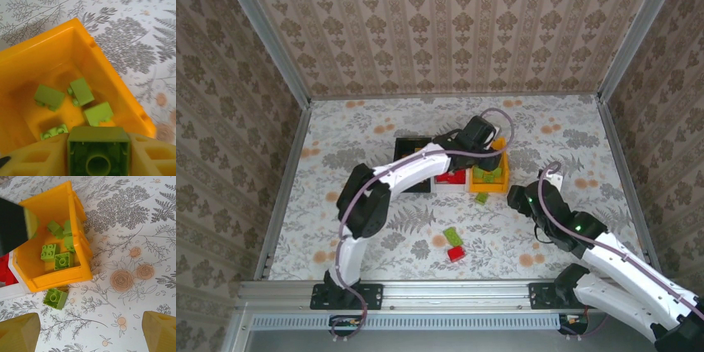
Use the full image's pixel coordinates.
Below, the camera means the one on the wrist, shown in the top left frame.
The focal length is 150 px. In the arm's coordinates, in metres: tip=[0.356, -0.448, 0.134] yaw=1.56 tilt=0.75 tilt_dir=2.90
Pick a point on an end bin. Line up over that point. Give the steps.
End bin: pixel (18, 58)
Going straight down, the gripper lands at: (97, 139)
Error right in the picture ≈ -0.067 m
Error up in the picture ≈ 0.069 m
Picture right, in the arm's axes = (cos(yaw), sin(yaw)) = (cos(1.56), sin(1.56)) = (0.011, 1.000)
Picture up, in the arm's axes = (-sin(yaw), cos(yaw)) = (-1.000, 0.011)
Move = error right × picture right + error up × picture up = -0.067 × (0.011, 1.000) + 0.069 × (-1.000, 0.011) = (-0.070, -0.066) m
Goal = tip + move = (0.356, -0.448) + (-0.070, -0.066) = (0.286, -0.514) m
Length of the move = √((-0.070)² + (-0.066)²) = 0.096 m
Lined up before moving (within 0.02 m)? 0.096 ≥ 0.02, so no
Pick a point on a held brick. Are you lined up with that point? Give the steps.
Held brick: pixel (97, 134)
Going straight down, the gripper lands at: (97, 139)
Error right in the picture ≈ -0.003 m
Error up in the picture ≈ 0.004 m
Picture right, in the arm's axes = (cos(yaw), sin(yaw)) = (cos(1.56), sin(1.56)) = (0.011, 1.000)
Picture up, in the arm's axes = (-sin(yaw), cos(yaw)) = (-1.000, 0.011)
Move = error right × picture right + error up × picture up = -0.003 × (0.011, 1.000) + 0.004 × (-1.000, 0.011) = (-0.004, -0.003) m
Goal = tip + move = (0.356, -0.448) + (-0.004, -0.003) = (0.352, -0.451) m
Length of the move = √((-0.004)² + (-0.003)²) = 0.005 m
Lined up (within 0.02 m)? 0.005 < 0.02, so yes
